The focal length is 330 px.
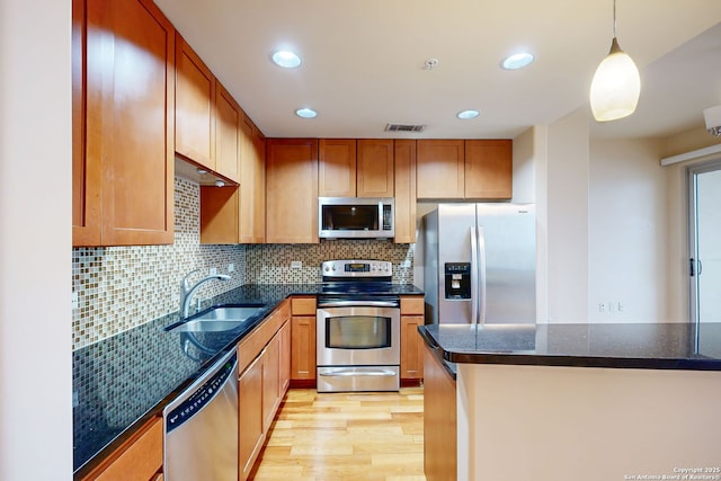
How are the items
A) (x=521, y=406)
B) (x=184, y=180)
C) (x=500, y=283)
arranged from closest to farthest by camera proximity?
(x=521, y=406), (x=184, y=180), (x=500, y=283)

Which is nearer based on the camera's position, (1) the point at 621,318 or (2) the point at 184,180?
(2) the point at 184,180

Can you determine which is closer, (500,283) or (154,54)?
(154,54)

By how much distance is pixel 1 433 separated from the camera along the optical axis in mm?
408

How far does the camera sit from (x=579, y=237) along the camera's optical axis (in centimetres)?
293

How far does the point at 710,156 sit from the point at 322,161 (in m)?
4.01

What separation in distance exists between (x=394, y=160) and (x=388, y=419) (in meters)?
2.33

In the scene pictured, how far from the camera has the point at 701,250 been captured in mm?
3645

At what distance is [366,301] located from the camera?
301 cm

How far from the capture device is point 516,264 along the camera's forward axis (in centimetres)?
289

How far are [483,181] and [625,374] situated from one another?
2.50 metres

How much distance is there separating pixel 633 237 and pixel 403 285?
9.16ft

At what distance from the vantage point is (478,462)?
3.69 feet

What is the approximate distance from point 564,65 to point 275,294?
8.73ft

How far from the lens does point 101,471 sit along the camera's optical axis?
744 millimetres

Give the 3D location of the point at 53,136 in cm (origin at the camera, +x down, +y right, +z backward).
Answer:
(-15, -45, -48)

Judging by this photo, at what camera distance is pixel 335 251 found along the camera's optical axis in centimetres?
360

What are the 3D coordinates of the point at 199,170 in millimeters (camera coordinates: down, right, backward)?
(-412, -947, -1949)

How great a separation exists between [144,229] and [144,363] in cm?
52

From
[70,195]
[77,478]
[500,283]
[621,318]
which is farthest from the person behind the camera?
[621,318]

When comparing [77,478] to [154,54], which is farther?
[154,54]

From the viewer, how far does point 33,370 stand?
45 centimetres

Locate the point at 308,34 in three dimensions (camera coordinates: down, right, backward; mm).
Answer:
(-1018, -259, -1632)
